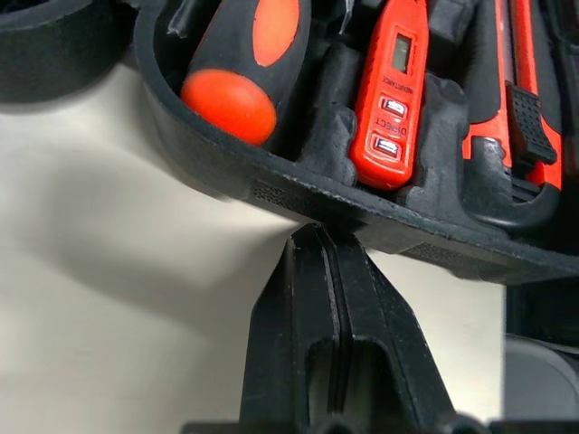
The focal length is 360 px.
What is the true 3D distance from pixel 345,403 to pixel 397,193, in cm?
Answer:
5.3
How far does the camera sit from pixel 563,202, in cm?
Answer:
11.2
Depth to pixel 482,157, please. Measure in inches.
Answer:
4.0
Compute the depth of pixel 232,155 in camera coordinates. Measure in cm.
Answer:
6.9
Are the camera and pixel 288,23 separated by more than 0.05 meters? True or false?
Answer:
true
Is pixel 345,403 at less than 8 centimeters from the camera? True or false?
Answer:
true
